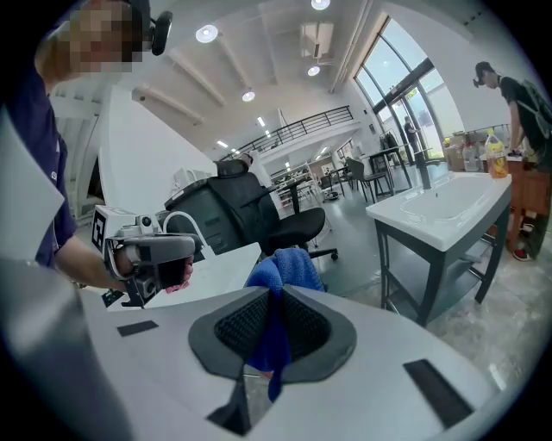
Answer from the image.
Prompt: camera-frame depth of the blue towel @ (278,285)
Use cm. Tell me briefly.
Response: 10.3 cm or so.

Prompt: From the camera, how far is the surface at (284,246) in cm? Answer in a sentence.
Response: It's 73.3 cm away.

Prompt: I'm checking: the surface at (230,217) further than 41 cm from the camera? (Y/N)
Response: Y

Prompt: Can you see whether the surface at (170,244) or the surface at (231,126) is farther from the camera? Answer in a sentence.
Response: The farther one is the surface at (231,126).

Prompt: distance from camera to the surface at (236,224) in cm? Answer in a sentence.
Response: That's 99.5 cm.

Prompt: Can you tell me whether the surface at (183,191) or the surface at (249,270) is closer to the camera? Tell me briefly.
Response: The surface at (249,270), it seems.

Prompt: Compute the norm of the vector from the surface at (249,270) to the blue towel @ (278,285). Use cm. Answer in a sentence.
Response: My estimate is 41.5 cm.

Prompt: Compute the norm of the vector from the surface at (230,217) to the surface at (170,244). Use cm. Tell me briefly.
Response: ~87.5 cm

